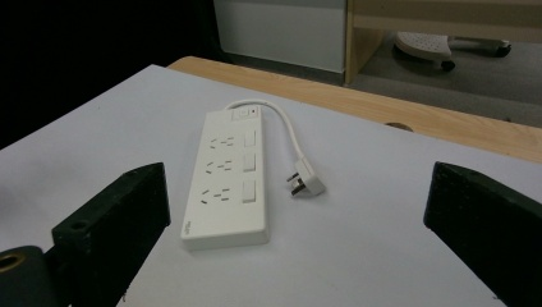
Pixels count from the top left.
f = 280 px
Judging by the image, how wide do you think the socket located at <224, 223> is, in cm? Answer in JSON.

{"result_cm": 8.7}

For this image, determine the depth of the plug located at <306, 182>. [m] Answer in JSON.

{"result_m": 0.294}

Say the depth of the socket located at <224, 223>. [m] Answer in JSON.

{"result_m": 0.277}

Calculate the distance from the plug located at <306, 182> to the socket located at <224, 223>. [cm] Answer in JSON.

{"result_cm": 9.4}

